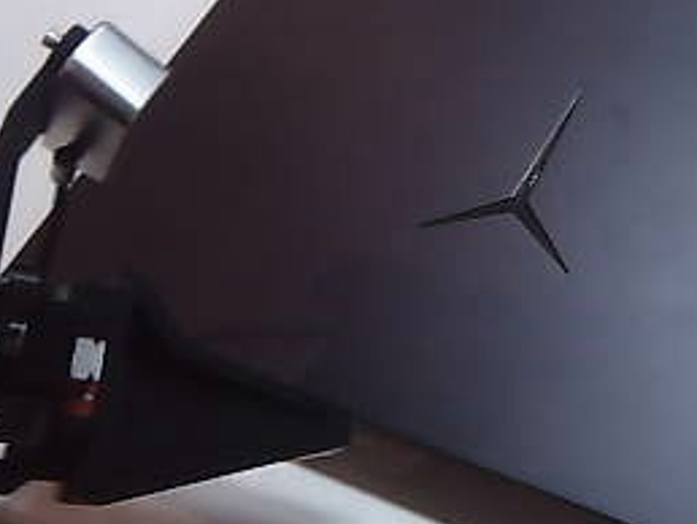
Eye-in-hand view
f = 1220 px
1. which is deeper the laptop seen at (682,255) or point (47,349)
the laptop seen at (682,255)
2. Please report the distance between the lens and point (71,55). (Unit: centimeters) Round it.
approx. 34 cm
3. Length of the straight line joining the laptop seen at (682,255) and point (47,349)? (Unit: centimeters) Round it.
approx. 20 cm
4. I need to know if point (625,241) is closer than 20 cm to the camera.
no
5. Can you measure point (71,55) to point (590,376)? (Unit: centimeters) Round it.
approx. 18 cm
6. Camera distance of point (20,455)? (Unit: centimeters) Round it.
approx. 33 cm
